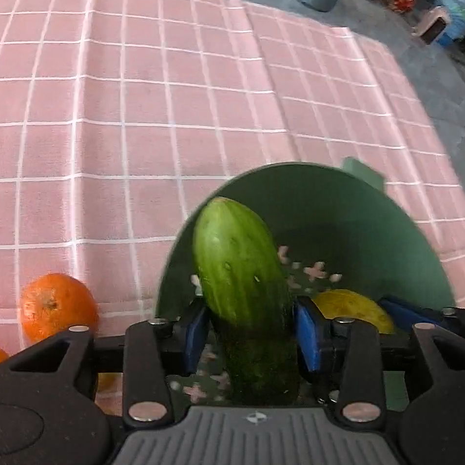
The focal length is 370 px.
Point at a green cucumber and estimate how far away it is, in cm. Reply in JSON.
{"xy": [241, 283], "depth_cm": 12.9}
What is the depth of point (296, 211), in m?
0.23
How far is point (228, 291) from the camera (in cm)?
13.0
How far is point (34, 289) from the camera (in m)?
0.16
